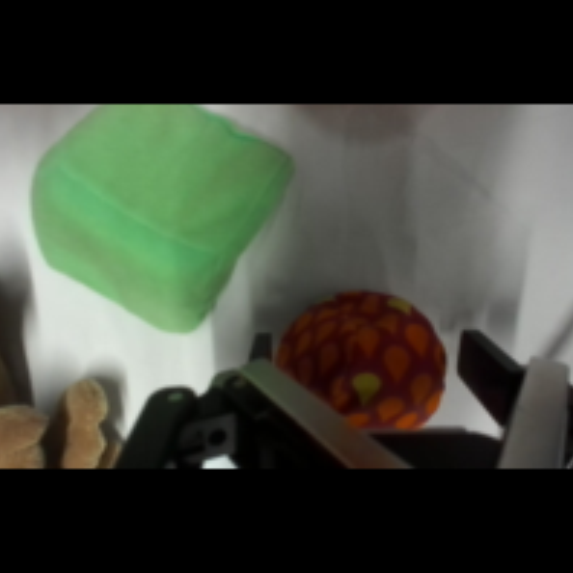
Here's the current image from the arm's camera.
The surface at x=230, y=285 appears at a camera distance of 0.18 meters.
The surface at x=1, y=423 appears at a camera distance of 0.15 meters.
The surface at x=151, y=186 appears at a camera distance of 0.13 meters.
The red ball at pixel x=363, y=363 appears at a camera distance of 0.13 meters.
